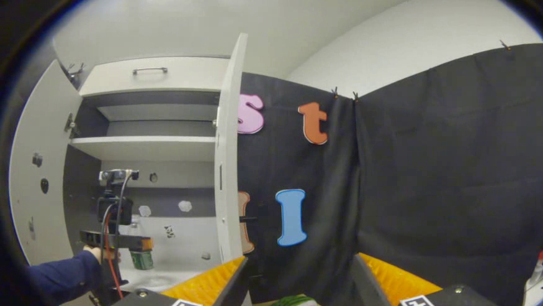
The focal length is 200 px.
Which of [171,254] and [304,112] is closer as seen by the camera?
[171,254]

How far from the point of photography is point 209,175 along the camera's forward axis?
2.133 feet

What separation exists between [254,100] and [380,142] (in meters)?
0.598

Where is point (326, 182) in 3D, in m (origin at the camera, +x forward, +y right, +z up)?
(0.848, 0.242, -0.147)

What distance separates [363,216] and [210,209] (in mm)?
673

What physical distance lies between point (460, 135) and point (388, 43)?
0.790 m

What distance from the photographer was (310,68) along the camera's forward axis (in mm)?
1562

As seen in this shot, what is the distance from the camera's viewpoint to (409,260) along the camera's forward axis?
0.534 m

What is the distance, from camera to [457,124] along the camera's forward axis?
489mm

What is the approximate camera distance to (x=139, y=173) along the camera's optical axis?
1.837ft

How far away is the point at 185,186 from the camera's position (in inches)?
24.06

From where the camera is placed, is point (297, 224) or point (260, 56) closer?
point (297, 224)

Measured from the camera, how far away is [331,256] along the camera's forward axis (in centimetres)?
75.7

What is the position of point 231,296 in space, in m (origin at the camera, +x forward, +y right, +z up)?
(0.088, -0.028, -0.096)

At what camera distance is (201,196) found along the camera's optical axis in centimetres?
62.2

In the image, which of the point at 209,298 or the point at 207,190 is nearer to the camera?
the point at 209,298

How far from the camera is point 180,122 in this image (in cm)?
63.5

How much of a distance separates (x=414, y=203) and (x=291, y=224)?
512 mm

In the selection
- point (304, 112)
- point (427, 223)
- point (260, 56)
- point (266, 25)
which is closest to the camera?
point (427, 223)

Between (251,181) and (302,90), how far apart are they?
568mm

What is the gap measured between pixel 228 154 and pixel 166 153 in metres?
0.387

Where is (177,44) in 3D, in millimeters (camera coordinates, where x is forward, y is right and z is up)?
(1300, -810, 1041)

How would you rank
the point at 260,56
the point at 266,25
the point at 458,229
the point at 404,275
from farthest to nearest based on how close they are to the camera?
the point at 260,56 → the point at 266,25 → the point at 458,229 → the point at 404,275
